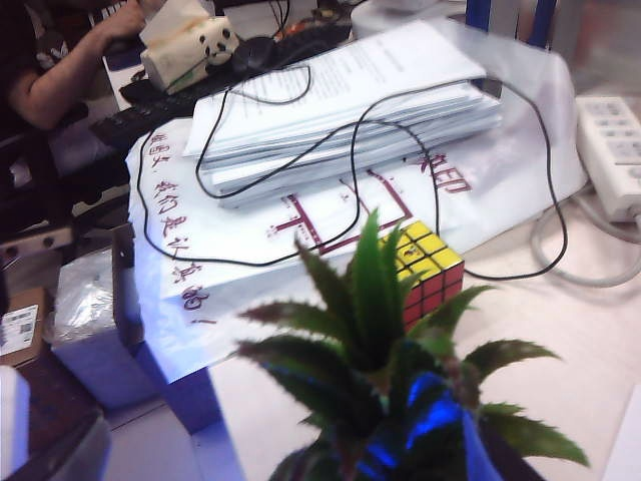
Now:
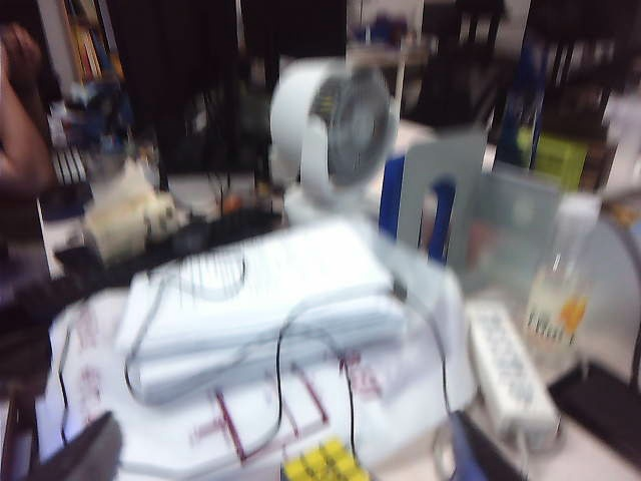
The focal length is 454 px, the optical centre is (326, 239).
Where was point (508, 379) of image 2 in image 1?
[627, 160]
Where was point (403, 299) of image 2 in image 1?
[496, 92]
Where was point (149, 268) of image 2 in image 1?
[213, 92]
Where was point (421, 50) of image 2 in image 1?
out of view
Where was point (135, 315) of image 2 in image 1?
[201, 125]
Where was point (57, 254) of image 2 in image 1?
[123, 88]
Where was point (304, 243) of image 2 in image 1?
[377, 45]
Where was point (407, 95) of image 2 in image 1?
out of view
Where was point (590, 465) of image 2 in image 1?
out of view
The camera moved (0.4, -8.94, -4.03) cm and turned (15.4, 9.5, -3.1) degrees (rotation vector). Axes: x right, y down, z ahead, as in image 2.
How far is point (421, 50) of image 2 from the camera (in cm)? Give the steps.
In image 1: out of view, so can't triangulate
Estimated depth ≈ 346.1 cm
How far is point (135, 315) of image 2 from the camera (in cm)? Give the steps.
In image 1: (201, 125)
Lens distortion: small
With the camera's turn undone = (201, 125) rotated by (-15.4, -9.5, 3.1) degrees = (124, 238)
Shift in y = 238 - 315 = -77 px
Pixels from centre = 238 - 239 = -1 px
Depth = (focal length * move down - pixels from centre * move ahead) / shift = (454 * (-8.94) - (-1) * (-4.03)) / (-77) = (-4058.76 - 4.03) / (-77) = -4062.79 / (-77) = 52.8 cm
